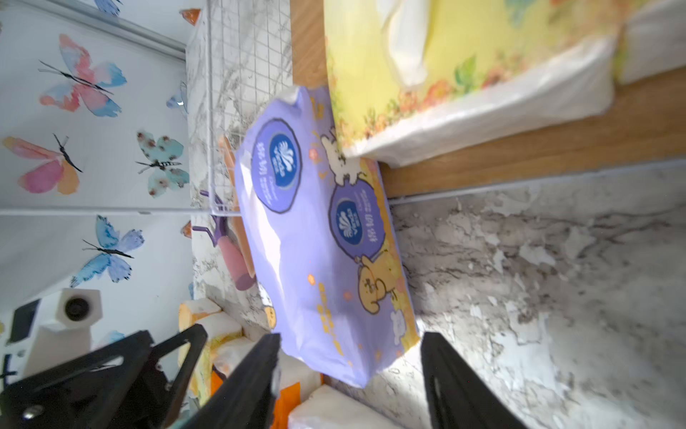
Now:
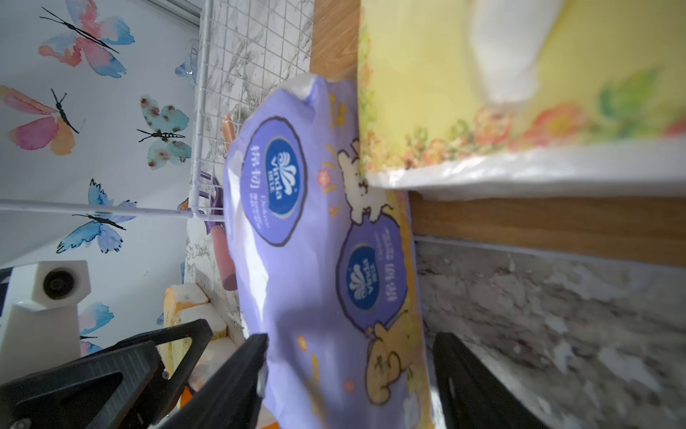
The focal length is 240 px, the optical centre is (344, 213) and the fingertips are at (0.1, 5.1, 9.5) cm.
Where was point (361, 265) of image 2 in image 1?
[345, 212]
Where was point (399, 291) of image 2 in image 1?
[378, 235]
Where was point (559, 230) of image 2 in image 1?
[479, 168]
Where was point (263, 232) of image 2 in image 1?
[273, 206]
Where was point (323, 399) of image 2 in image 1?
[331, 314]
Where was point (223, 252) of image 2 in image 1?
[232, 257]
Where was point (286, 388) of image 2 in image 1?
[303, 322]
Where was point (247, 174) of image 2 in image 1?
[256, 166]
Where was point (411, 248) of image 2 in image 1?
[385, 205]
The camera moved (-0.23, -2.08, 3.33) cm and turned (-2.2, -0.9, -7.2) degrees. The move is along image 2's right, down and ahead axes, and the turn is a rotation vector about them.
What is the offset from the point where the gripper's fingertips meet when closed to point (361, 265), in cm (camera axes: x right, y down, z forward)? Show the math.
Match in image 1: (345, 212)
Lens distortion: small
With the camera's turn undone = (345, 212) rotated by (2.2, 0.9, 7.2) degrees = (349, 203)
Parallax in y = 203 − 265 = -62 px
Pixels from centre = 203 − 213 = -10 px
Depth = (focal length × move down − pixels from centre × move ahead) / parallax = (240 × (-2.08) − (-10) × 3.33) / (-62) = (-499.2 − (-33.3)) / (-62) = -465.9 / (-62) = 7.5 cm
Right of the camera = (x − centre x) × depth / focal length = (361 − 344) × 7.5 / 240 = 0.5 cm
Down from the camera = (y − centre y) × depth / focal length = (265 − 213) × 7.5 / 240 = 1.6 cm
Offset = (right, down, depth) − fingertips = (0.5, 1.6, 7.5) − (0.1, 5.1, 9.5) = (0.4, -3.5, -2.0) cm
Between the fingers? no
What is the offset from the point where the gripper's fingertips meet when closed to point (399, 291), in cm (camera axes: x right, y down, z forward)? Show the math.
Match in image 1: (378, 235)
Lens distortion: small
With the camera's turn undone = (378, 235) rotated by (2.2, 0.9, 7.2) degrees = (379, 230)
Parallax in y = 230 − 291 = -61 px
Pixels from centre = 230 − 213 = 17 px
Depth = (focal length × move down − pixels from centre × move ahead) / parallax = (240 × (-2.08) − 17 × 3.33) / (-61) = (-499.2 − 56.61) / (-61) = -555.81 / (-61) = 9.1 cm
Right of the camera ≈ 2.1 cm
Down from the camera ≈ 2.8 cm
Offset = (right, down, depth) − fingertips = (2.1, 2.8, 9.1) − (0.1, 5.1, 9.5) = (2.0, -2.3, -0.4) cm
Between the fingers? no
